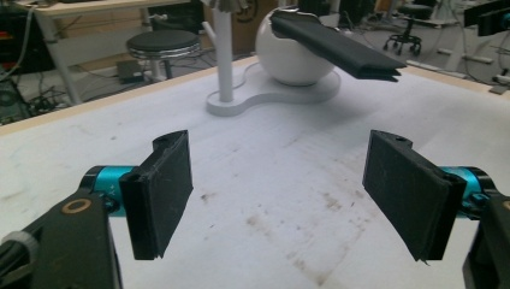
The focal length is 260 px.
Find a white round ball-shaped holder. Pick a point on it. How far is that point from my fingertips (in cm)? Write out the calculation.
Where the fingertips would meet: at (277, 161), depth ≈ 11.4 cm
White round ball-shaped holder: at (296, 68), depth ≈ 37.8 cm
Forward = object depth − fingertip depth = 37.8 − 11.4 = 26.4 cm
Right of the fingertips ≈ 5.0 cm
Down from the fingertips ≈ -11.8 cm
Distance = √(forward² + right² + down²) = √(26.4² + 5.0² + (-11.8)²) = 29.3 cm
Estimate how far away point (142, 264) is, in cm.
18.6
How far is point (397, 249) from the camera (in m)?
0.199
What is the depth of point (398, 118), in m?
0.367
